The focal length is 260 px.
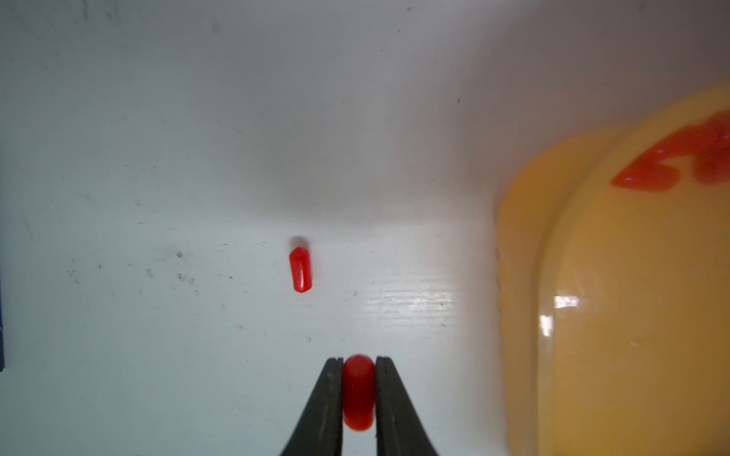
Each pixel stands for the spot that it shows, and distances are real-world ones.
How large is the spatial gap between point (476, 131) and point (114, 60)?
19.5 centimetres

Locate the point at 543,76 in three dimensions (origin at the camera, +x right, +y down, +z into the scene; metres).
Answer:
(0.083, -0.063, 0.116)

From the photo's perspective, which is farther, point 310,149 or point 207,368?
point 207,368

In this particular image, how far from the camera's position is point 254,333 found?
173mm

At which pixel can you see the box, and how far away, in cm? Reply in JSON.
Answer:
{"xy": [612, 315], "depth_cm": 13.8}

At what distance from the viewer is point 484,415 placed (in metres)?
0.168

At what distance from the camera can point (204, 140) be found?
5.62 inches

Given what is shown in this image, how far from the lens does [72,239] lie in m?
0.171

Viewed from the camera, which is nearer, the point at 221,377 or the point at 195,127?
the point at 195,127

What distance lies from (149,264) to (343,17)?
0.597 feet

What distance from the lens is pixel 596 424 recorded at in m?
0.156

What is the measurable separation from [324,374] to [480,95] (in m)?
0.129

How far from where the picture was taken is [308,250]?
0.498ft

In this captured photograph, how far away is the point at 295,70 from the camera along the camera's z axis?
12.8 centimetres

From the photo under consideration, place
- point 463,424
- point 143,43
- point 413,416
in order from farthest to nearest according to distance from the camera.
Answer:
point 463,424
point 143,43
point 413,416

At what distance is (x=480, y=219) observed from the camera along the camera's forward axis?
0.135 m

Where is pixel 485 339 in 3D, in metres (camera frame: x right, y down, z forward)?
(0.075, 0.064, 0.153)
